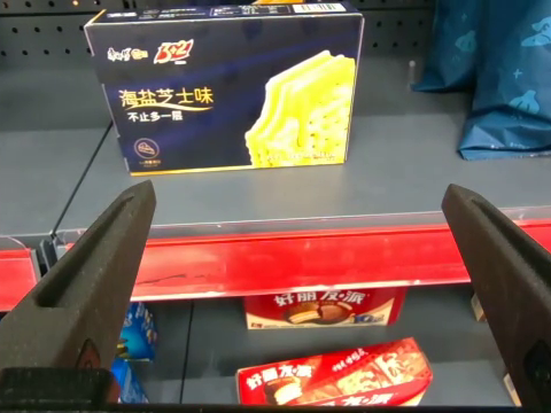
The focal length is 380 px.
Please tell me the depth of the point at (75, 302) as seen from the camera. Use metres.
0.075 m

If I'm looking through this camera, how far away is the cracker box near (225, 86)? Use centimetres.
25.3 cm

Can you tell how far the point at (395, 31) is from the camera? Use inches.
19.2 in

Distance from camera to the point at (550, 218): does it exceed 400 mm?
no

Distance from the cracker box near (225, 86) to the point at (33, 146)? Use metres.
0.182 m

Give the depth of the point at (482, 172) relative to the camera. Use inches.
10.8 in

